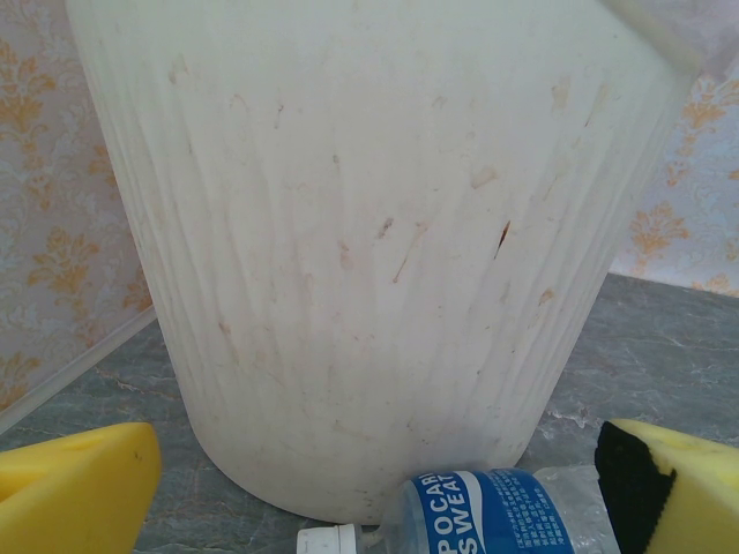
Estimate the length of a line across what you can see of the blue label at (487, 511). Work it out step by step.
Physical size ≈ 4.4 cm
Opposite edges: (424, 511), (555, 511)
Size in the image = 555 - 424 = 131 px
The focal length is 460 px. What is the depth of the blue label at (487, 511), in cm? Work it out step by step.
Distance from the camera = focal length · physical size / size in the image = 460 · 4.4 / 131 = 15.5 cm
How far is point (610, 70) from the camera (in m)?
0.11
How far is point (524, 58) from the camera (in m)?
0.10
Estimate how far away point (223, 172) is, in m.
0.12
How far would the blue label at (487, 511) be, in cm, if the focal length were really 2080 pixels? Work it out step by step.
Distance from the camera = focal length · physical size / size in the image = 2080 · 4.4 / 131 = 69.9 cm
